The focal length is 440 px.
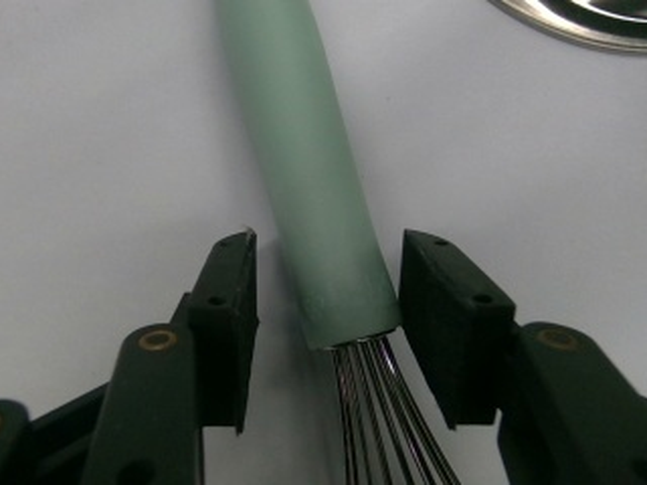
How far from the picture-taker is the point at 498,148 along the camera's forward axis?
5.16 inches

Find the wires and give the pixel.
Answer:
[381,403]

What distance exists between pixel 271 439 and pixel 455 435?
0.148 ft

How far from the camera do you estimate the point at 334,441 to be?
0.378 feet

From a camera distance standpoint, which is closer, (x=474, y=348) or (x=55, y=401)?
(x=474, y=348)

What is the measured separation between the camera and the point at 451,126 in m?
0.130

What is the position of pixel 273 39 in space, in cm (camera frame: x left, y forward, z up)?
(1.1, 9.1, 4.3)

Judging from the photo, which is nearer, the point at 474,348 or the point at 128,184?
the point at 474,348

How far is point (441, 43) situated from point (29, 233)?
5.11 inches

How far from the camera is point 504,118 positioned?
133mm

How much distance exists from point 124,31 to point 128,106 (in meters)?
0.023

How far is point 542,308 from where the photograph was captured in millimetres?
127

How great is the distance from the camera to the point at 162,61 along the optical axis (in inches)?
4.84

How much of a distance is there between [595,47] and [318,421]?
13.6 centimetres

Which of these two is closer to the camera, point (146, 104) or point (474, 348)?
point (474, 348)

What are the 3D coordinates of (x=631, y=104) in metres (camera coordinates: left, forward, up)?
(-0.091, 0.138, 0.041)

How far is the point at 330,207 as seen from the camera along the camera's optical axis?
0.089m

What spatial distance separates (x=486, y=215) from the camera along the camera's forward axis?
0.419 ft

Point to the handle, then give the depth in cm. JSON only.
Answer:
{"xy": [300, 152], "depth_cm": 8.9}
